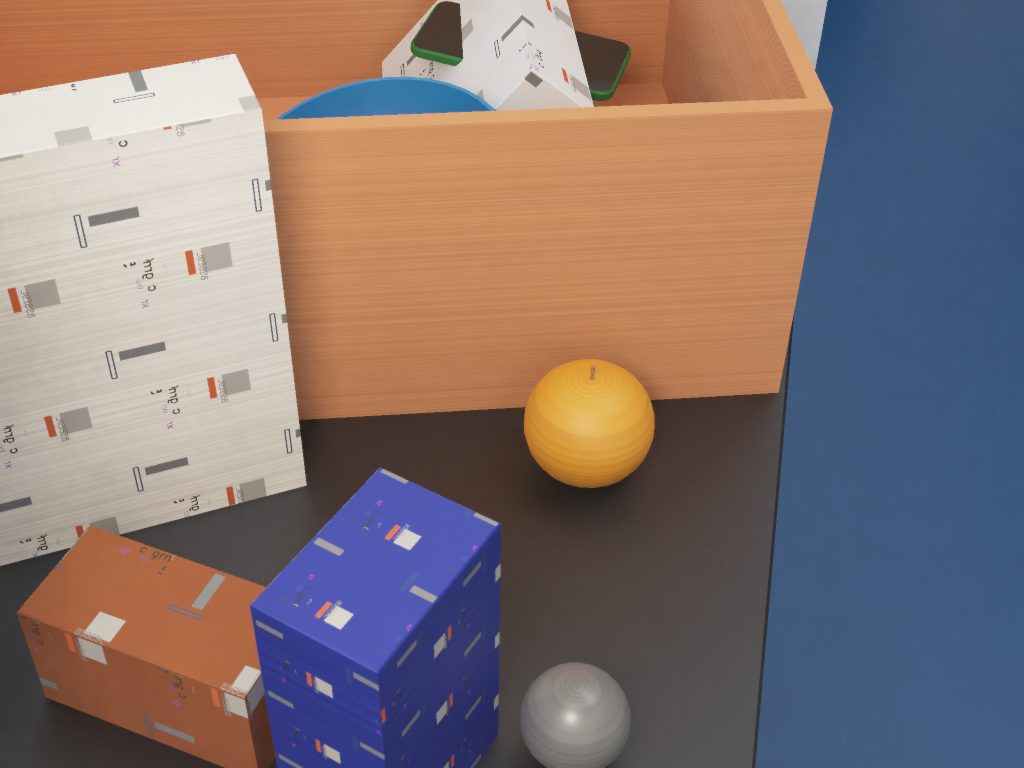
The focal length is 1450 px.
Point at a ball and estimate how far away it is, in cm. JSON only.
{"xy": [575, 717], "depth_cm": 71.8}
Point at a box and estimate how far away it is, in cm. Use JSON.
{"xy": [153, 648], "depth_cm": 71.8}
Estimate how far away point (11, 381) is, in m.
0.767
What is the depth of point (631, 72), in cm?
124.0
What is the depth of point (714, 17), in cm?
104.3
